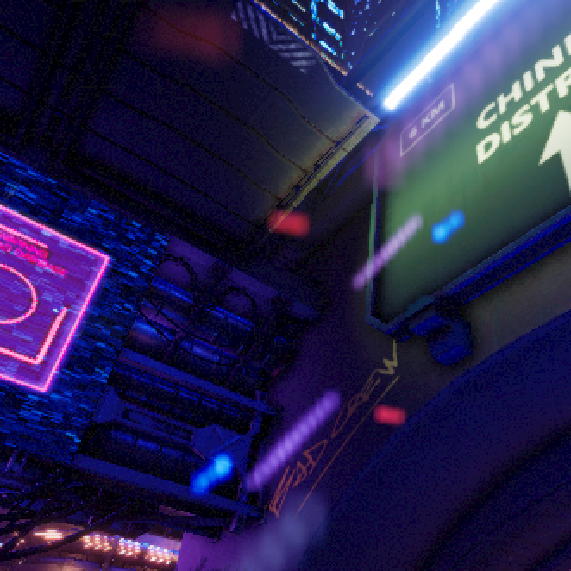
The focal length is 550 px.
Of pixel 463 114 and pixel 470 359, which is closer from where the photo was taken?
pixel 470 359

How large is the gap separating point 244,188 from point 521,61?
527 centimetres

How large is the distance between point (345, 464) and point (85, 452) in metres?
4.44

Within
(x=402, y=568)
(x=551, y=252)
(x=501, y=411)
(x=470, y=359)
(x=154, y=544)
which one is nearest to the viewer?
(x=551, y=252)

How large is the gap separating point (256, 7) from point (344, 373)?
20.3ft

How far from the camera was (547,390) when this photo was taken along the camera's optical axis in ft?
25.4

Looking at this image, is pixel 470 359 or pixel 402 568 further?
pixel 402 568

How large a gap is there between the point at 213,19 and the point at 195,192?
10.8 ft

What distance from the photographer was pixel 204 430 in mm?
10858

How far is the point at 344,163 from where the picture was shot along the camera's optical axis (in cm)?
1573

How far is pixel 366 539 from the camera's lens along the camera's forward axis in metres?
9.22

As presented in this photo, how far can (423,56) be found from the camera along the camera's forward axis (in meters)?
10.5

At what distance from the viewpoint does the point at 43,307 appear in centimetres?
957

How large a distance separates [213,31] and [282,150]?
2.19m

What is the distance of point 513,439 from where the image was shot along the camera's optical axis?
857cm

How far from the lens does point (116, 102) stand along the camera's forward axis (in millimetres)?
9802

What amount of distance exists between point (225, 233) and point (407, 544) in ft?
22.9

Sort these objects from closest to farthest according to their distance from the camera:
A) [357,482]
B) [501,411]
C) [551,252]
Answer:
[551,252] → [501,411] → [357,482]

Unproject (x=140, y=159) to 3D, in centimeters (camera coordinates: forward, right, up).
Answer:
(1056, -254, 222)

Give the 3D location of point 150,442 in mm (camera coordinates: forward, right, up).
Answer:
(10625, -2504, -3020)

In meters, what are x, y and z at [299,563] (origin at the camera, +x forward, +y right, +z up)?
(8.90, 0.25, -4.66)

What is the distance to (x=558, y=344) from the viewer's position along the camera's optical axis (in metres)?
6.99

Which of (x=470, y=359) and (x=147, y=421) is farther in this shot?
(x=147, y=421)
